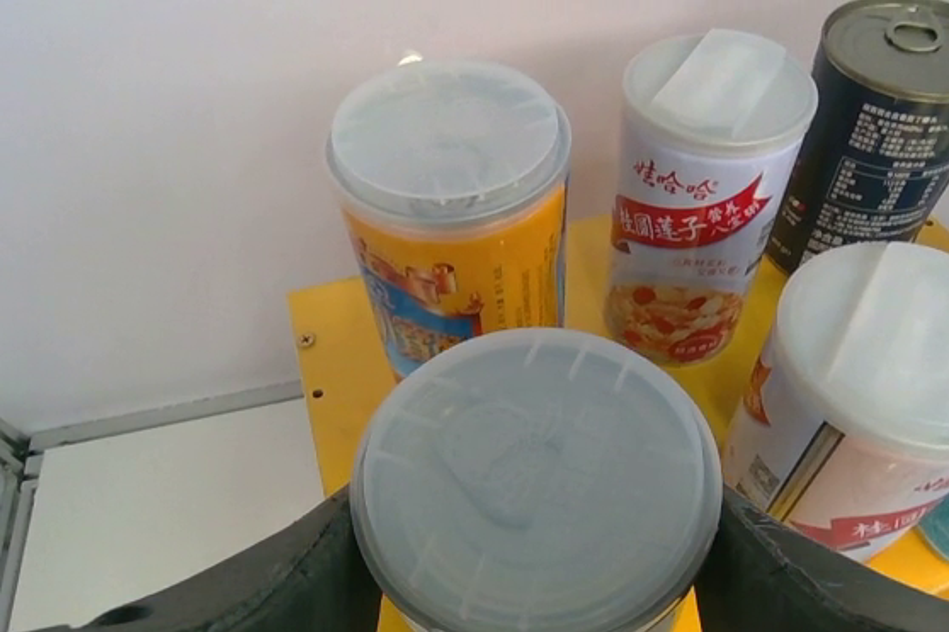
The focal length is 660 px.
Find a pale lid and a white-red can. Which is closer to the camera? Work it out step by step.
Pale lid: pixel (538, 479), depth ≈ 11.3 cm
White-red can: pixel (720, 107), depth ≈ 21.7 cm
Compare the depths: 11.3 < 21.7
Closer to the camera: pale lid
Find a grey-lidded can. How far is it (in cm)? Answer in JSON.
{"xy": [912, 73], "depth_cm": 25.7}
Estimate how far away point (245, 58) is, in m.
0.454
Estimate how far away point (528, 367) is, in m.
0.127
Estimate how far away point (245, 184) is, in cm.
53.5
